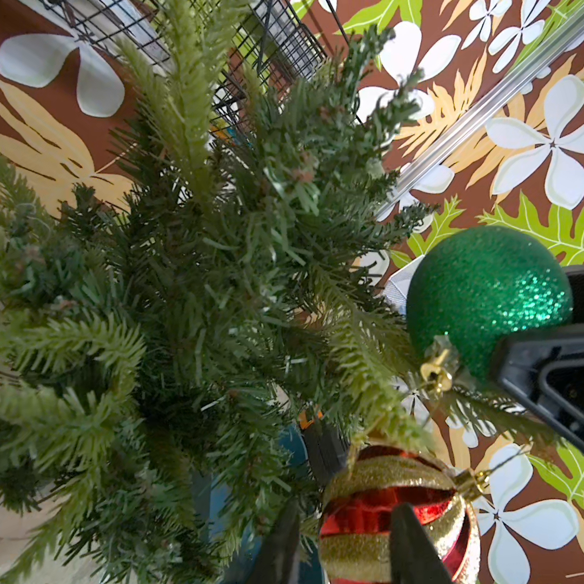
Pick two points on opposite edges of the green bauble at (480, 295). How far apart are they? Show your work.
Actual size ≈ 3.7 cm
Edge pixels: (442, 242), (507, 334)
Size in the image = sqrt((507 - 442)^2 + (334 - 242)^2) = 113 px
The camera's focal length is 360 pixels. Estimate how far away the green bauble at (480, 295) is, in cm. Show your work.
Distance = focal length * actual size / size in the image = 360 * 3.7 / 113 = 11.8 cm
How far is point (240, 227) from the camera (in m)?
0.129
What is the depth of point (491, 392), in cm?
12.2
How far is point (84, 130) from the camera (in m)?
0.412
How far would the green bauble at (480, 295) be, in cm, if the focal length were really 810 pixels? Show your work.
Distance = focal length * actual size / size in the image = 810 * 3.7 / 113 = 26.5 cm
